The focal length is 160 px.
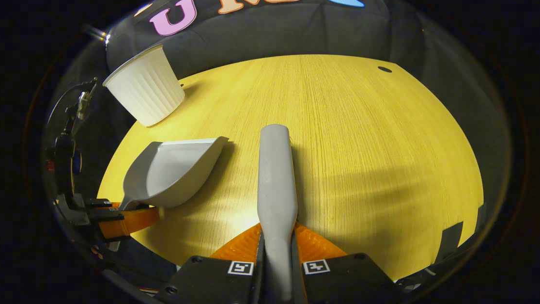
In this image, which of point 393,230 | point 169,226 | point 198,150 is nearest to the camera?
point 393,230

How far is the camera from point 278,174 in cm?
12.6

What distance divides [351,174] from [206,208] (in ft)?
0.615

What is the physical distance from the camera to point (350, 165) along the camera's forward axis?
0.178m

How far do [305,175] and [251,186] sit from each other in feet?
0.221

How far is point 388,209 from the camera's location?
131 mm

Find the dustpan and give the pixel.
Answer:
(172, 172)

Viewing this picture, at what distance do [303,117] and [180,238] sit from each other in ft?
0.906

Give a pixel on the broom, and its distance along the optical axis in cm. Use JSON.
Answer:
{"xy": [276, 174], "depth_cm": 12.6}

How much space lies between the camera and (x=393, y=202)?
0.441 feet

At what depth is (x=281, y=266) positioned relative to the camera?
80 mm

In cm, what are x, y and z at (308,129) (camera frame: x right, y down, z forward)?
(5.7, -3.9, 22.8)

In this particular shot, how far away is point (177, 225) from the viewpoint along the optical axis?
0.163m

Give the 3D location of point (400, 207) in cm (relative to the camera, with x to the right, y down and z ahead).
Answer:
(15.8, 7.5, 12.7)

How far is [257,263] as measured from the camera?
7.2 cm

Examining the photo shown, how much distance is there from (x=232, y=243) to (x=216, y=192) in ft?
0.333

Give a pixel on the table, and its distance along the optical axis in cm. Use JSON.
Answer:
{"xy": [378, 150], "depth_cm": 18.3}

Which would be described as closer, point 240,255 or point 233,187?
point 240,255

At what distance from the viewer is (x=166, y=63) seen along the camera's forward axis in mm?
268

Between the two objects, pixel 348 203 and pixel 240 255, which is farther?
pixel 348 203
